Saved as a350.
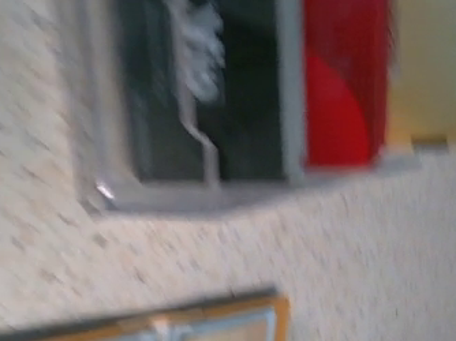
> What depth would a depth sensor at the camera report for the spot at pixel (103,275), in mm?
around 187 millimeters
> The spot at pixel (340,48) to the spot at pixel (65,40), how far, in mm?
around 89 millimeters
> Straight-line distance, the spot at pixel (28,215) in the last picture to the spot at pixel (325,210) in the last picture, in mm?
around 170 millimeters
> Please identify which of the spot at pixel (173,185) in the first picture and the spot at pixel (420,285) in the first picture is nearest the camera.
the spot at pixel (173,185) in the first picture
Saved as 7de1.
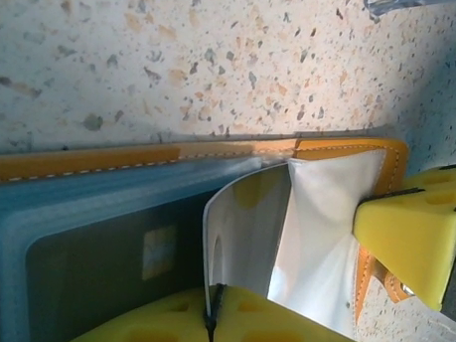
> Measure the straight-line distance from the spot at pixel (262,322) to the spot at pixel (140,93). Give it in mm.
around 50 millimeters
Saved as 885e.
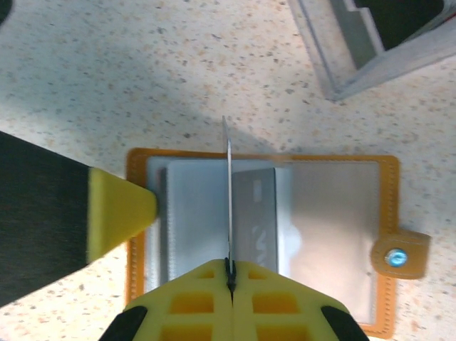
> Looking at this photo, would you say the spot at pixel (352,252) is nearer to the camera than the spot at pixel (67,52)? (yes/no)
yes
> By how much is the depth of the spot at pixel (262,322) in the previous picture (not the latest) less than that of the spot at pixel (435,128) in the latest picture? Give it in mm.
82 millimeters
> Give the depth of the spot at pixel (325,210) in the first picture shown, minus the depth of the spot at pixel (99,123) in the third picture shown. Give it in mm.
90 millimeters
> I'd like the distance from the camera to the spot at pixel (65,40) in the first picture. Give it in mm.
around 170 millimeters
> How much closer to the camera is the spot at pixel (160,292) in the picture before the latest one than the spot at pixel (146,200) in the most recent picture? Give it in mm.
41 millimeters
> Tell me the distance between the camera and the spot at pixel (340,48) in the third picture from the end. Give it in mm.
around 179 millimeters
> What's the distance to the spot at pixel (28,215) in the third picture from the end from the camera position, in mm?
around 164 millimeters
